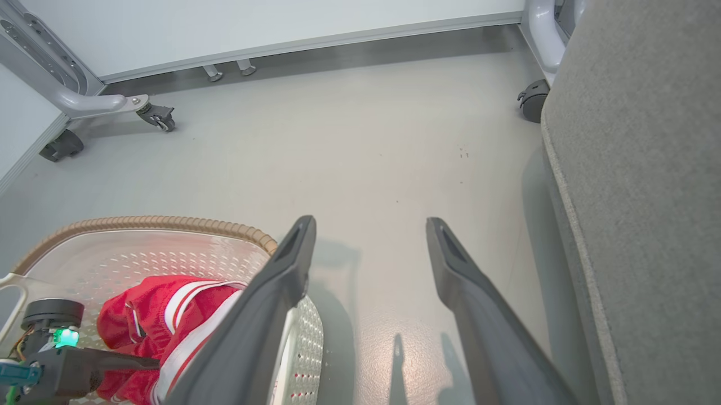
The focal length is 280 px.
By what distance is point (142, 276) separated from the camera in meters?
0.315

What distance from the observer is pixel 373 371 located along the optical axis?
0.275 m

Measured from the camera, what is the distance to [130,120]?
25.52 inches

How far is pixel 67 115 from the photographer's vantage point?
21.82 inches

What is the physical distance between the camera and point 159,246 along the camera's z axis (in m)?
0.264

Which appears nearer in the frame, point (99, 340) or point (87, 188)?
point (99, 340)

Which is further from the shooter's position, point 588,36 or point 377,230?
point 377,230

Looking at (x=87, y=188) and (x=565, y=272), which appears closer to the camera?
(x=565, y=272)

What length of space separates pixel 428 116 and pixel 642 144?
1.123 feet

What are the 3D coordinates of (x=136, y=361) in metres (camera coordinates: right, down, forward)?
(-0.205, 0.147, 0.244)

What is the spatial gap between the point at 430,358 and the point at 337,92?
474mm

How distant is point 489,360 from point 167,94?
86.2 cm

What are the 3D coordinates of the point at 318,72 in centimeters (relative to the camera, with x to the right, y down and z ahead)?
(-9.0, -28.0, 59.8)

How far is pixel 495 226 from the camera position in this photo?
1.086 feet

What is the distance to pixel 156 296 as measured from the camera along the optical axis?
0.884 feet

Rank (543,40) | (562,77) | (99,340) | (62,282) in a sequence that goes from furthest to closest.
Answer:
(543,40) → (99,340) → (62,282) → (562,77)

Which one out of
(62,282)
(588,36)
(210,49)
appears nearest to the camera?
(588,36)

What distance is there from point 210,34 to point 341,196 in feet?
1.429

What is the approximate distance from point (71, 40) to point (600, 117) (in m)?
0.912

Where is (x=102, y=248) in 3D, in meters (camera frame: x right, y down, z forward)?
(-0.258, 0.047, 0.269)

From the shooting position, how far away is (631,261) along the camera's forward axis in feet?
0.465

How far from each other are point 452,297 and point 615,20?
20.6 centimetres

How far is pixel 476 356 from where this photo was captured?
0.066 m
